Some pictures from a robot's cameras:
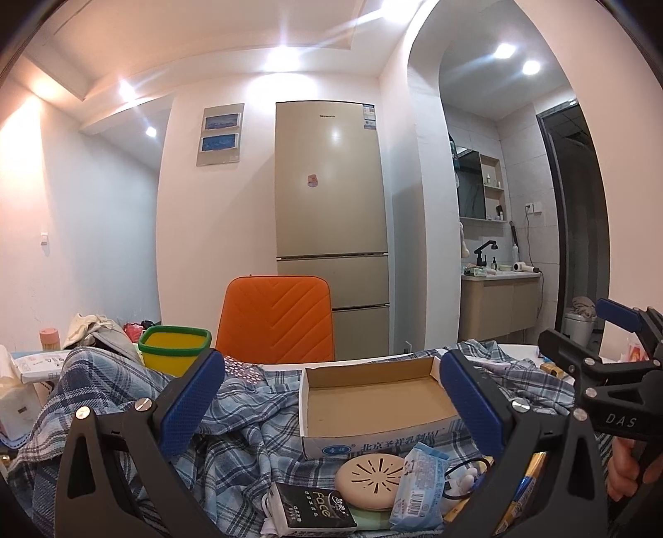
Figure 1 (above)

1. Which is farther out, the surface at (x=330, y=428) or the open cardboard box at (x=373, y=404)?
open cardboard box at (x=373, y=404)
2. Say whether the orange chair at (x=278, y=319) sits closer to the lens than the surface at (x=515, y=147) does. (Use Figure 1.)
yes
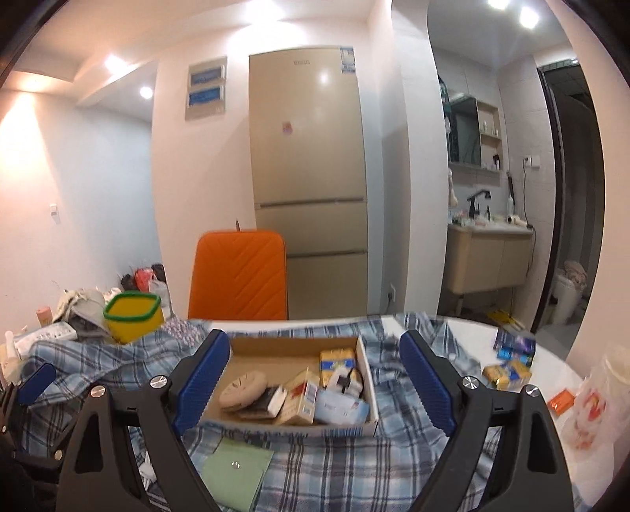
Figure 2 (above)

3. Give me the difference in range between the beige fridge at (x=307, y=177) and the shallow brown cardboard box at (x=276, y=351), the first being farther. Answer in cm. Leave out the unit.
62.2
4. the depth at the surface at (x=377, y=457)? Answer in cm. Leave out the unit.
20.7
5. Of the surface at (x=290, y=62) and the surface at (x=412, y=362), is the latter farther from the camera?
no
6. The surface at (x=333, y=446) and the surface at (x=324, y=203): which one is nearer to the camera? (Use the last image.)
surface at (x=333, y=446)
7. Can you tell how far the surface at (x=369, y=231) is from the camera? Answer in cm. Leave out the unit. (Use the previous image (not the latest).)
117.1
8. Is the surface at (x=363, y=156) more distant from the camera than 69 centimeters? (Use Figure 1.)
yes
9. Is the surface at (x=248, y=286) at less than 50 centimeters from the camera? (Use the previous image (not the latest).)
no
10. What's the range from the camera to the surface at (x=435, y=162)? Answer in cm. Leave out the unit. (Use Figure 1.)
127.2
